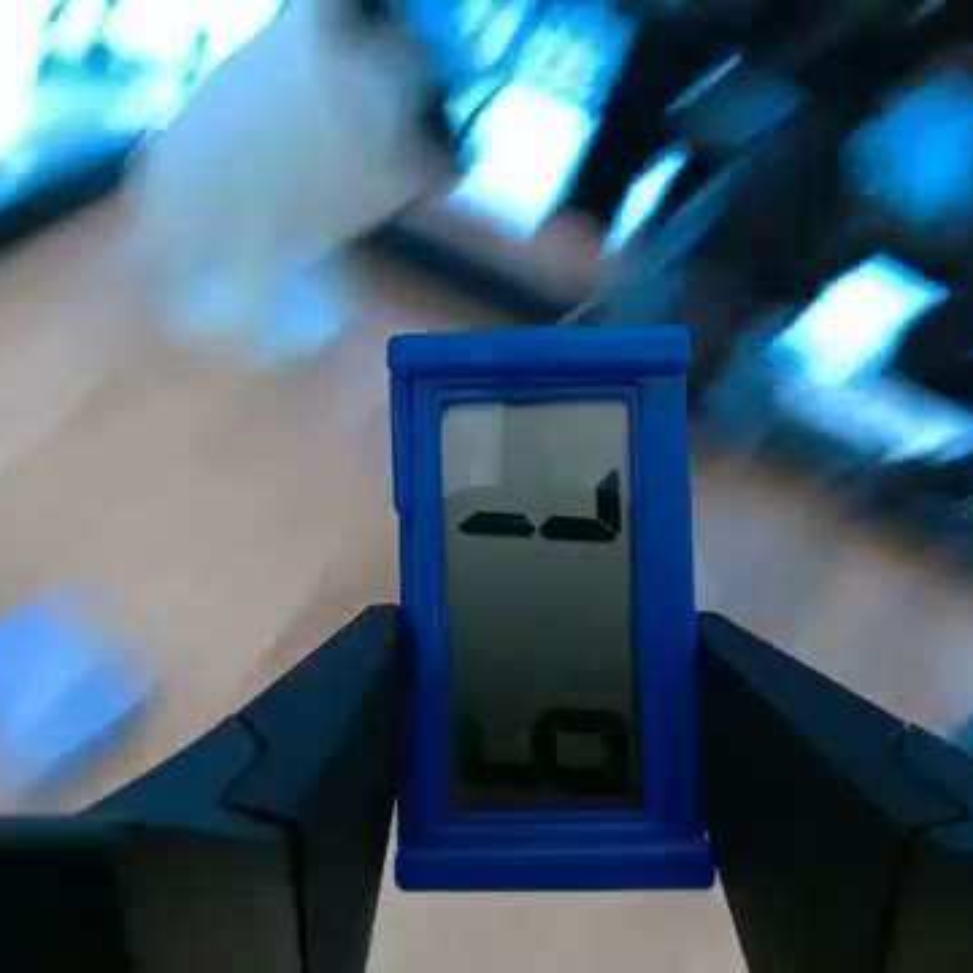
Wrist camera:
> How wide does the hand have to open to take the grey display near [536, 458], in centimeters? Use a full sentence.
A grasp on the grey display near [536, 458] requires a jaw opening of about 2.1 centimeters.
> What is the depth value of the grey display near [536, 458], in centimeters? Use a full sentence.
Relative to the camera, the grey display near [536, 458] sits at a depth of 9.9 centimeters.
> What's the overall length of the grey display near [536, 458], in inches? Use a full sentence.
In the real world, the longest dimension of the grey display near [536, 458] is about 1.7 inches.
